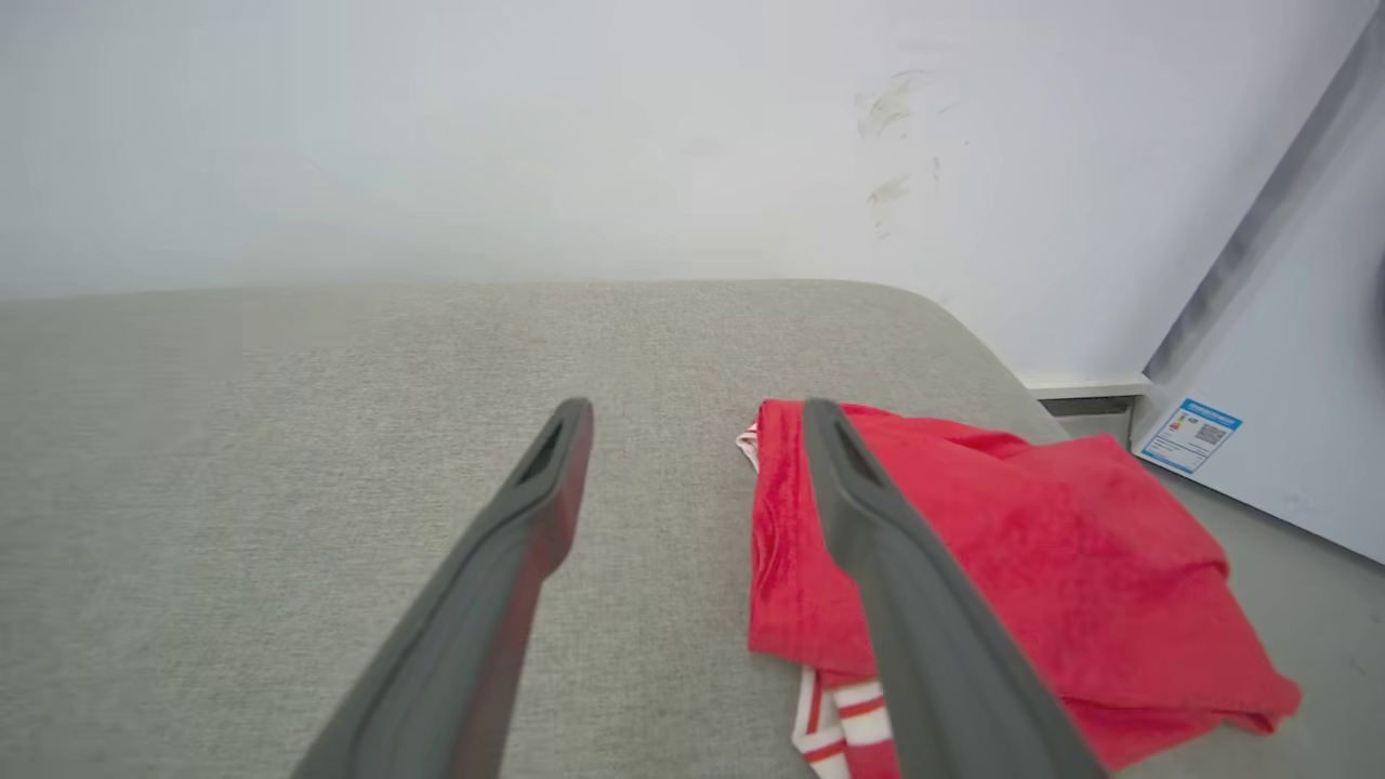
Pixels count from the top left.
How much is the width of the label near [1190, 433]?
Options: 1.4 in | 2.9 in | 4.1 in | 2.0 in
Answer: 4.1 in
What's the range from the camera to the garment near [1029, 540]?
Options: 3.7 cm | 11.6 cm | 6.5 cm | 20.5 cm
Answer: 20.5 cm
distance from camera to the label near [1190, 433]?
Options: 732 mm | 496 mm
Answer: 732 mm
